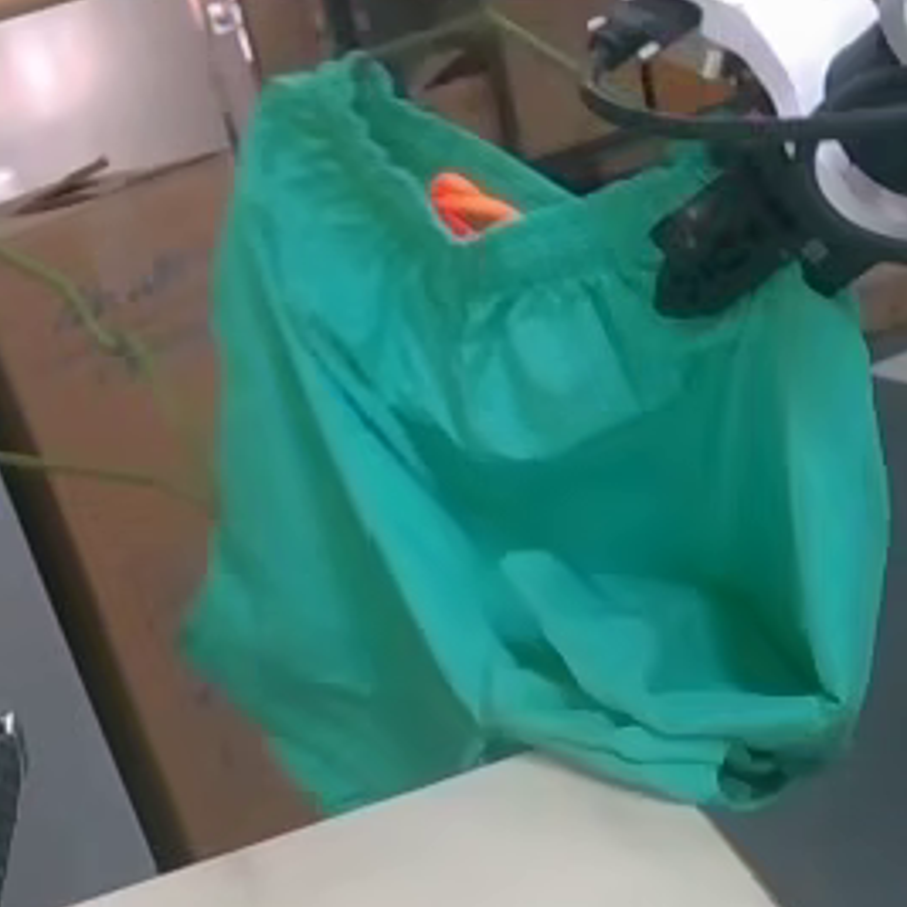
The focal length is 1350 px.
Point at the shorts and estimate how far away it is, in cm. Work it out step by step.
Pixel: (558, 477)
Endpoints: (219, 423), (889, 481)
Size in pixels = √((889 - 219)² + (481 - 423)²) = 673 px
Actual size ≈ 27.7 cm
Depth = focal length × actual size / size in pixels = 1350 × 27.7 / 673 = 55.6 cm
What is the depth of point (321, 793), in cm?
64.1
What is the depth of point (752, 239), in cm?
42.4
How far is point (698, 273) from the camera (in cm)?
44.6
